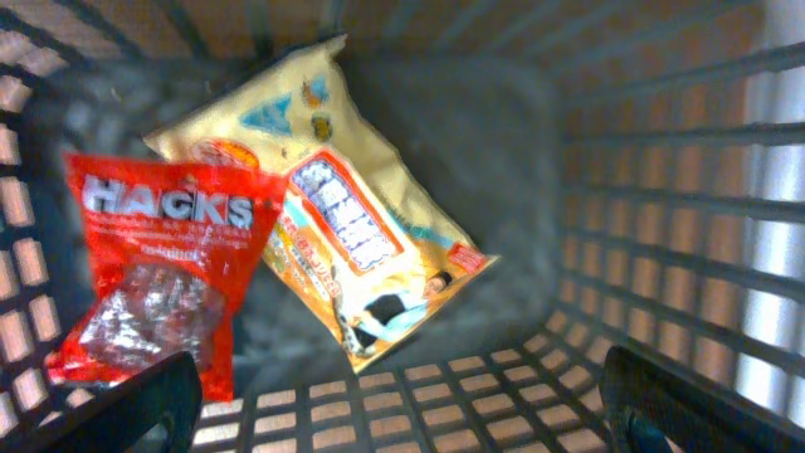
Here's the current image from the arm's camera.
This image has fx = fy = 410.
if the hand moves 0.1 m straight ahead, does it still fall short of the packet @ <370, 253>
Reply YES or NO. YES
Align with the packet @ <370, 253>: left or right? Left
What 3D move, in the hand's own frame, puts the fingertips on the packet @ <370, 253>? 0.021 m left, 0.061 m down, 0.162 m forward
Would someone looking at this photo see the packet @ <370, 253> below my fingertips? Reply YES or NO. NO
